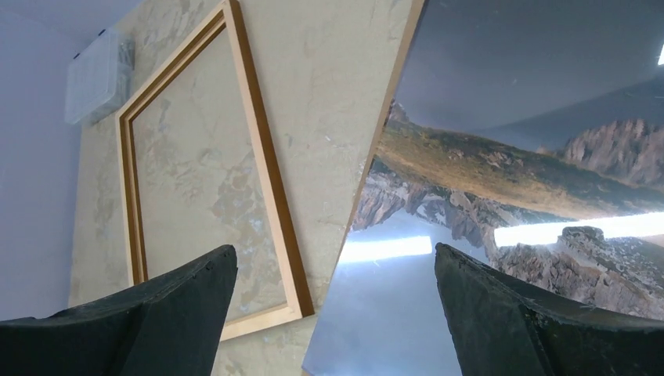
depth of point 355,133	14 in.
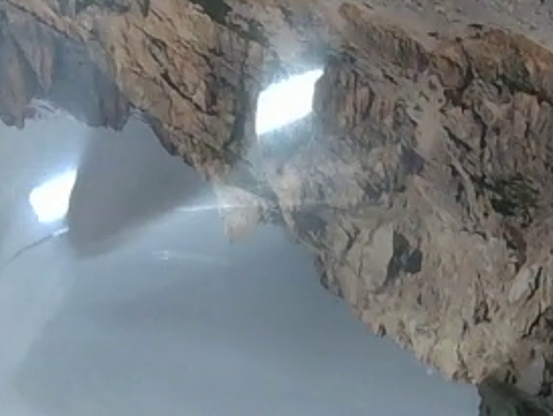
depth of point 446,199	5 in.
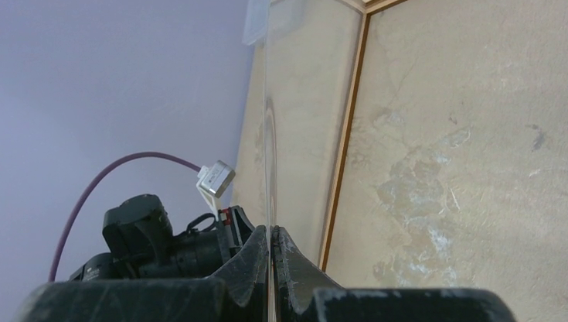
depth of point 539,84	9 in.
